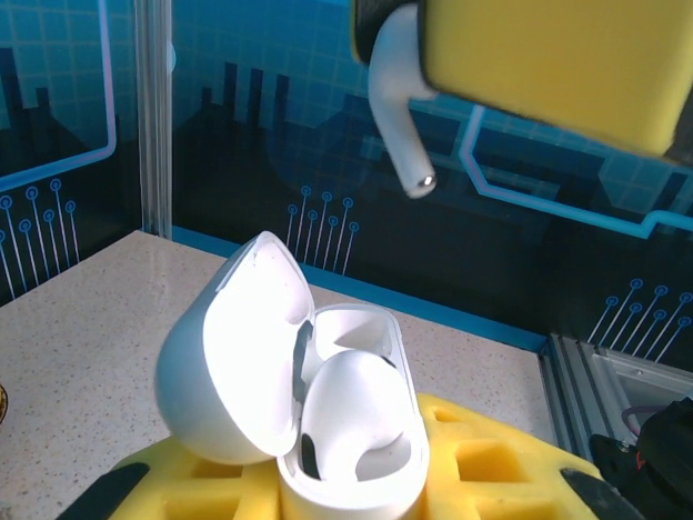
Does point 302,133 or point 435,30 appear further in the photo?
point 302,133

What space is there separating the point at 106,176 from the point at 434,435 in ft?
2.403

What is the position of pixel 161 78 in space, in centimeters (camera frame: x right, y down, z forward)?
(-29.1, -28.6, 67.6)

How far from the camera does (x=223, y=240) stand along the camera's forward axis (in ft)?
2.642

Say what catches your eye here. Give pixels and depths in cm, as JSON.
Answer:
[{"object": "white earbud", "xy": [392, 95], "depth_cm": 7.4}, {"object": "white charging case", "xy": [241, 361], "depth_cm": 5.6}]

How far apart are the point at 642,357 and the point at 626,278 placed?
15.0cm

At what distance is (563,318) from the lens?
2.312ft

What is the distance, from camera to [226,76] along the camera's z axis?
67.1 cm

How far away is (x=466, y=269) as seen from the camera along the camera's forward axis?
0.711 m

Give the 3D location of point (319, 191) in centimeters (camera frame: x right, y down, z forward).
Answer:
(-4.5, -11.3, 71.8)

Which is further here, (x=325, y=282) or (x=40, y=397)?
(x=325, y=282)

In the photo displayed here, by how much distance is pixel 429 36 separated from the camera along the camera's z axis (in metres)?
0.061

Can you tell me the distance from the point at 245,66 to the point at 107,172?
0.271 meters

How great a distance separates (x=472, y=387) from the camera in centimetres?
57.4

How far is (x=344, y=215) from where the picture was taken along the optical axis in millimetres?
725

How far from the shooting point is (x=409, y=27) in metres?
0.071

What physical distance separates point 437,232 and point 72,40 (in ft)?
1.867

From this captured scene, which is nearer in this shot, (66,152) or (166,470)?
(166,470)
